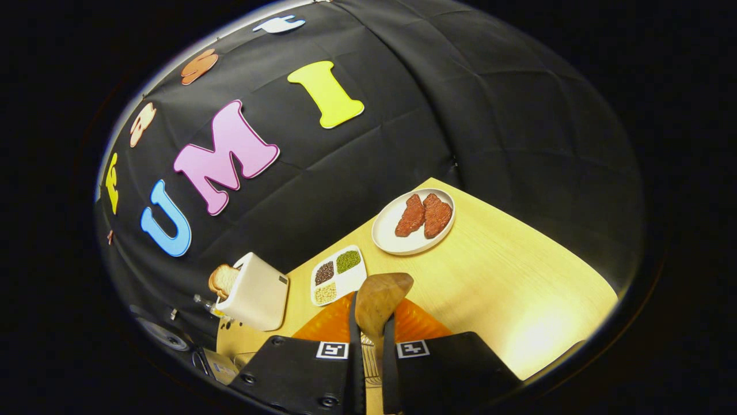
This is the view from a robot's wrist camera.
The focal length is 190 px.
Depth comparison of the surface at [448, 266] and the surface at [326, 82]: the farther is the surface at [326, 82].
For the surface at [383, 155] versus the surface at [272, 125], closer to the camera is the surface at [272, 125].
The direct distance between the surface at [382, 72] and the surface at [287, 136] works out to 0.458 m.
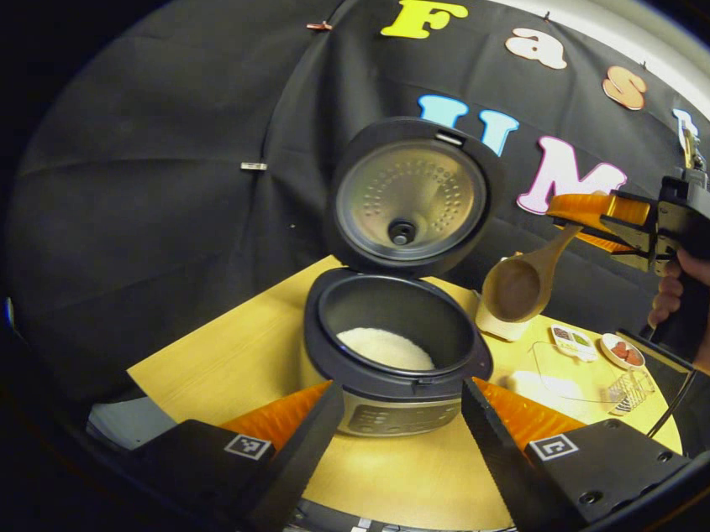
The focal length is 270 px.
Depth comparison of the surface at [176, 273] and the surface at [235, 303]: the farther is the surface at [235, 303].
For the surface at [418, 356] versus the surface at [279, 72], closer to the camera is the surface at [418, 356].
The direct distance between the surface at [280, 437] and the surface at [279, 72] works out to 1.046 m.
